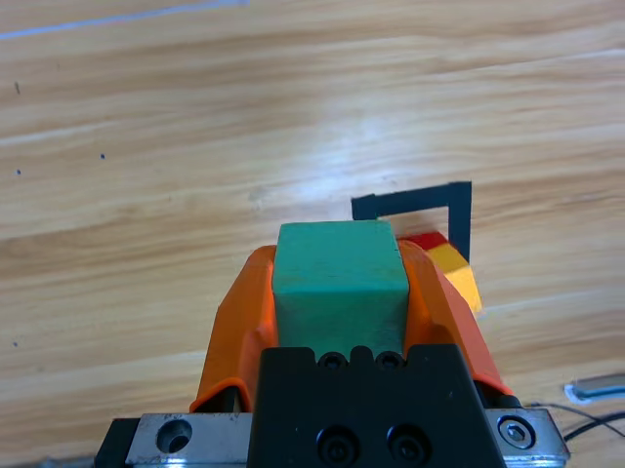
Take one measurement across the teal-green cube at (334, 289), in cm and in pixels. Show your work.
Actual size ≈ 3.9 cm
Endpoints: (273, 291), (408, 287)
Size in pixels = sqrt((408 - 273)^2 + (291 - 287)^2) = 135 px
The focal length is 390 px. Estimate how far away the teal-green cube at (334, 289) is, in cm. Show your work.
Depth = focal length * actual size / size in pixels = 390 * 3.9 / 135 = 11.3 cm
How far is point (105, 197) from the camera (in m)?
0.308
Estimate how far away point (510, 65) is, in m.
0.288
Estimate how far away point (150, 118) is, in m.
0.287
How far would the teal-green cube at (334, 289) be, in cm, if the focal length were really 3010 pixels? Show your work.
Depth = focal length * actual size / size in pixels = 3010 * 3.9 / 135 = 87.0 cm
